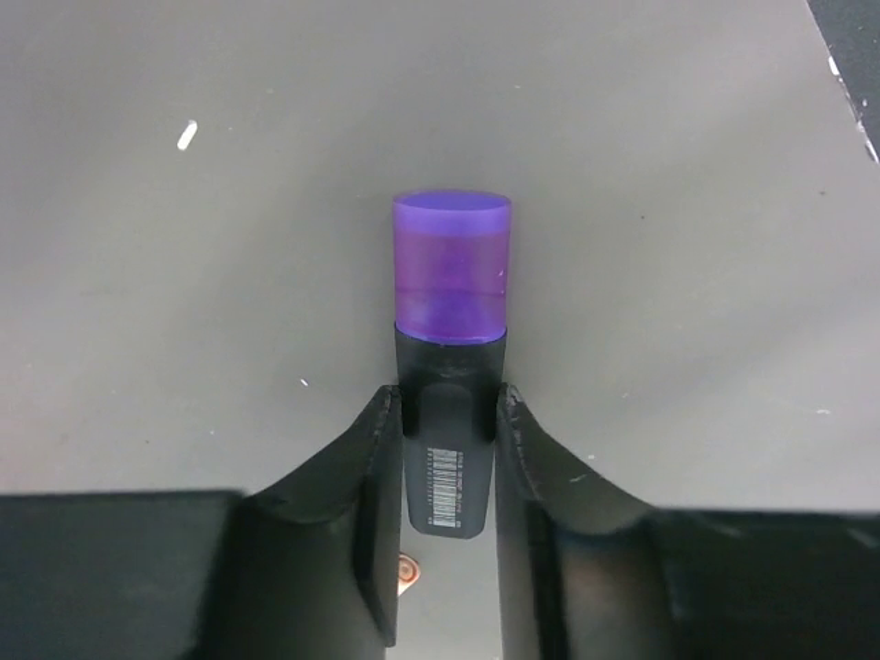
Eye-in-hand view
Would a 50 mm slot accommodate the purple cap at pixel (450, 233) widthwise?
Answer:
yes
